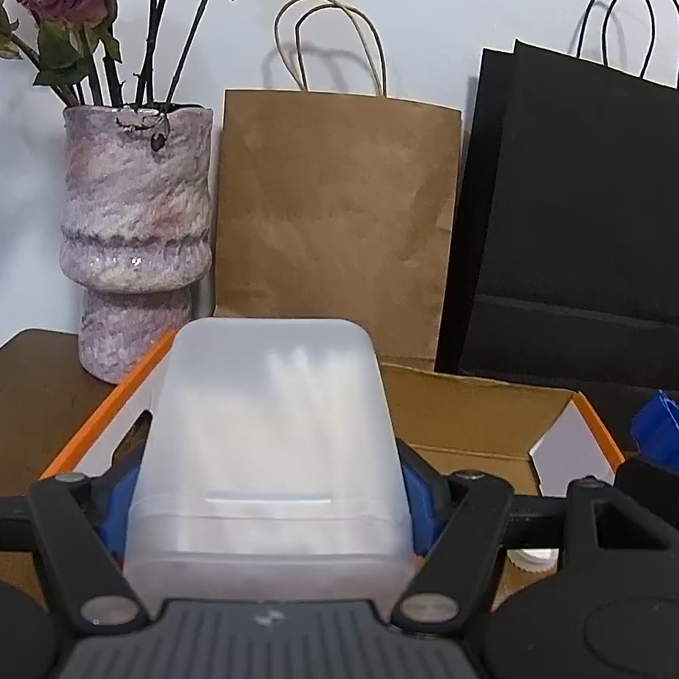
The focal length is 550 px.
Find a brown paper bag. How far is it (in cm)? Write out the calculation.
Pixel: (333, 189)
Edges: (220, 164), (455, 190)
Size in the image = √((455 − 220)² + (190 − 164)²) = 236 px
Actual size ≈ 20.7 cm
Depth = focal length × actual size / size in the image = 550 × 20.7 / 236 = 48.2 cm
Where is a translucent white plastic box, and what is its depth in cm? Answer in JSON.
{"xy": [268, 490], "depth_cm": 11.1}
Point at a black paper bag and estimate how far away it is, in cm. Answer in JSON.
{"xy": [598, 215], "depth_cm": 38.0}
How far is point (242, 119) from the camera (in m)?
0.460
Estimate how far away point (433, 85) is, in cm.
46.4
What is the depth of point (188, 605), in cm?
6.0
